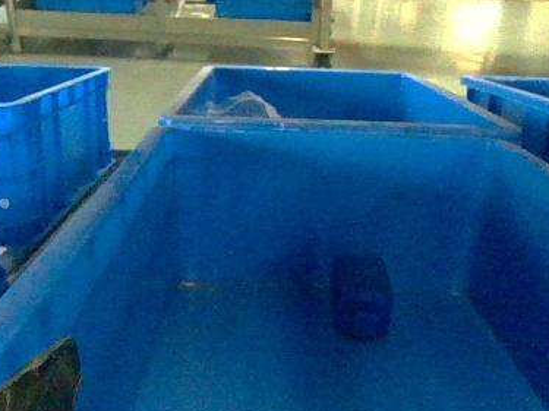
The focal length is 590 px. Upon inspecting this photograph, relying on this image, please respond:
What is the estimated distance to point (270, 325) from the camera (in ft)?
1.690

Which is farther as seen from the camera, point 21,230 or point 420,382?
point 21,230

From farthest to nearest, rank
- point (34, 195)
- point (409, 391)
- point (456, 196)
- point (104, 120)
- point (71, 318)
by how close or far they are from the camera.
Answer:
1. point (104, 120)
2. point (34, 195)
3. point (456, 196)
4. point (409, 391)
5. point (71, 318)

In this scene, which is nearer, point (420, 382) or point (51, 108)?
point (420, 382)

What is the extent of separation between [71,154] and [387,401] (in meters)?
0.563

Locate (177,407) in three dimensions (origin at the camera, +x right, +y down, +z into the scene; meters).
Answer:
(-0.069, 0.145, 0.413)

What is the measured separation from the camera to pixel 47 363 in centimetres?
8.9

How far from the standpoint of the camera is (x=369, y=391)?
1.438ft

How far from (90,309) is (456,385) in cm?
29.3

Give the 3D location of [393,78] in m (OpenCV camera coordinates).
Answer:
(0.197, -0.211, 0.994)

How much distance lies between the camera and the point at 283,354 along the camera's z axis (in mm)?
478

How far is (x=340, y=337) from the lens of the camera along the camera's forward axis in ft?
1.644

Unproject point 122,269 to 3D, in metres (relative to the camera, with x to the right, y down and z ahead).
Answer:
(-0.093, 0.040, 0.358)

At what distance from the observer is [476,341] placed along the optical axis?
498mm

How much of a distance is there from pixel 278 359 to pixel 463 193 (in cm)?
23.5

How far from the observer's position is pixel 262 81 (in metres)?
0.998

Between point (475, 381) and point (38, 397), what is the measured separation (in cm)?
42.7

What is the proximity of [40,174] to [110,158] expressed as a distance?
0.305 meters

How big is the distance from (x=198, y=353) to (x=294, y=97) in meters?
0.619

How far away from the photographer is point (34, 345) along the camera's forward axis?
0.216 m

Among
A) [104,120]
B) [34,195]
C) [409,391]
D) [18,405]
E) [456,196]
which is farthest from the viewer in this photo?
[104,120]

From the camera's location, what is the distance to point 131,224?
0.379 m

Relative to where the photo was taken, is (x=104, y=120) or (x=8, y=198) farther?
(x=104, y=120)
